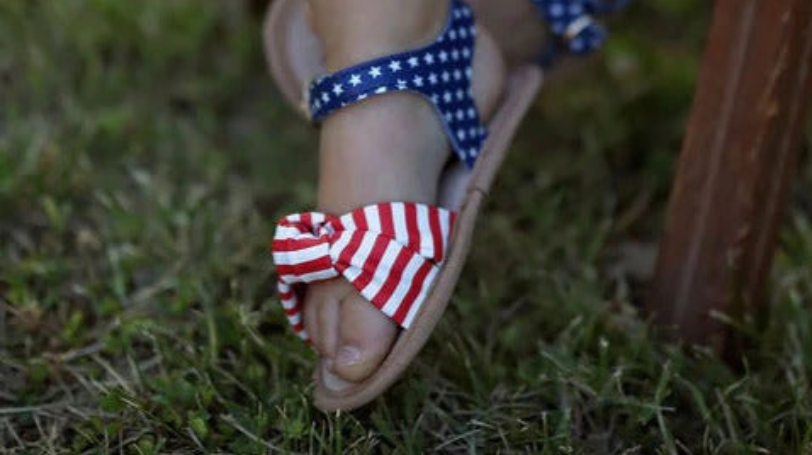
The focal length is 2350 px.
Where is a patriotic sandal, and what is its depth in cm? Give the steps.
Pixel: (401, 230)
Edge pixels: (323, 410), (469, 9)
Apparent size = √((469 - 323)² + (410 - 9)²) = 427 px
Physical size ≈ 12.7 cm
Distance from the camera = focal length · physical size / apparent size = 2350 · 12.7 / 427 = 69.9 cm
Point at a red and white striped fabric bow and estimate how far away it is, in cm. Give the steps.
Pixel: (364, 255)
Edge pixels: (276, 264), (445, 247)
Apparent size = √((445 - 276)² + (264 - 247)²) = 170 px
Physical size ≈ 5.0 cm
Distance from the camera = focal length · physical size / apparent size = 2350 · 5.0 / 170 = 69.1 cm
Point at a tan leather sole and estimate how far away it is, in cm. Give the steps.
Pixel: (461, 241)
Edge pixels: (355, 408), (539, 68)
Apparent size = √((539 - 355)² + (408 - 68)²) = 387 px
Physical size ≈ 11.8 cm
Distance from the camera = focal length · physical size / apparent size = 2350 · 11.8 / 387 = 71.7 cm
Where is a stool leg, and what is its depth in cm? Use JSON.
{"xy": [773, 14], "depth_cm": 72.7}
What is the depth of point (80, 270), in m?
0.777
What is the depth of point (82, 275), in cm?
77.6
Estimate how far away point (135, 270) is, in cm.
77.9
